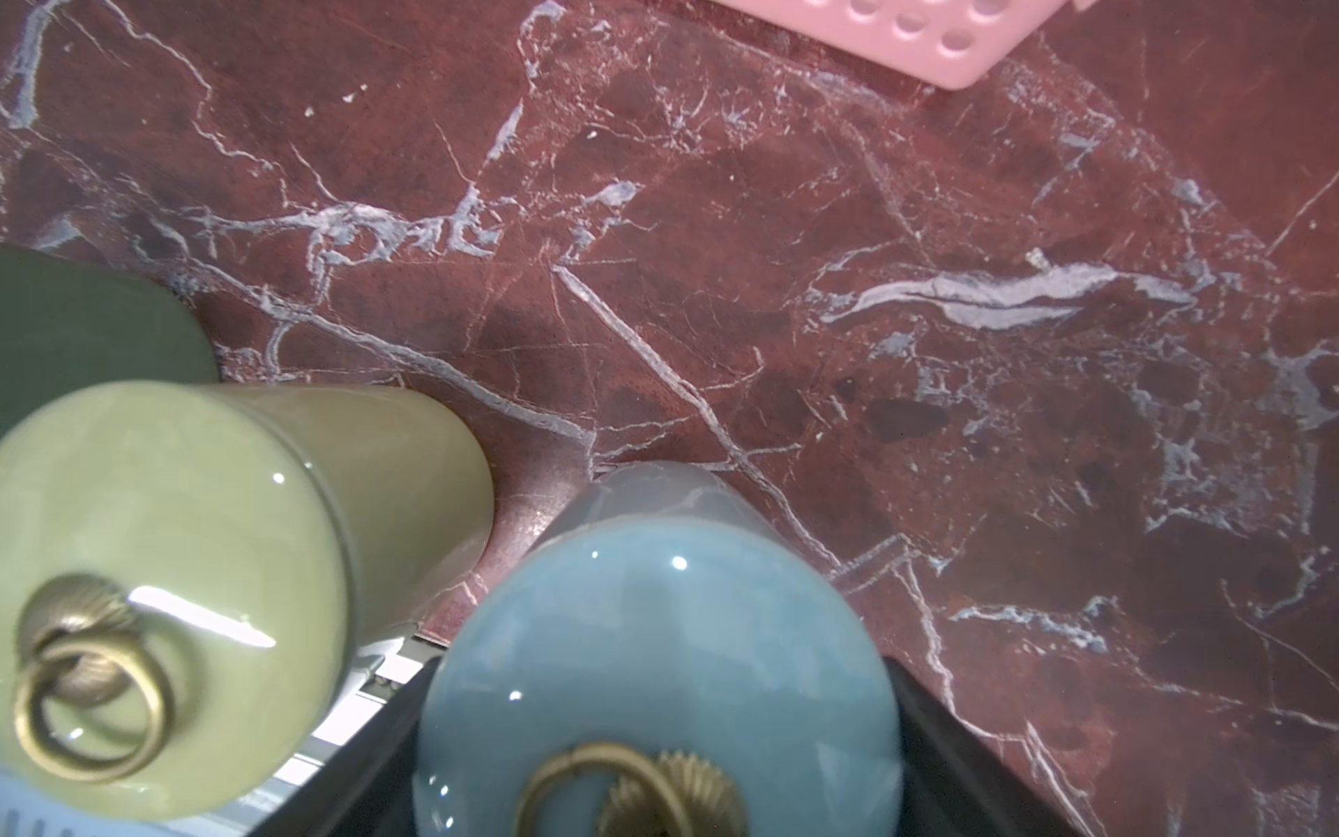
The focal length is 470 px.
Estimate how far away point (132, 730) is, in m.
0.081
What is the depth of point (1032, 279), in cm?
16.7
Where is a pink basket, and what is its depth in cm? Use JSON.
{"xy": [936, 39], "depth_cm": 14.1}
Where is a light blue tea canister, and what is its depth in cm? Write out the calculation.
Pixel: (662, 690)
Opposite edges: (450, 650), (876, 650)
Apparent size = 876 - 450 = 426 px
Real size ≈ 6.8 cm
Depth = focal length * real size / apparent size = 470 * 6.8 / 426 = 7.5 cm
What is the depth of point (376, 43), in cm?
16.8
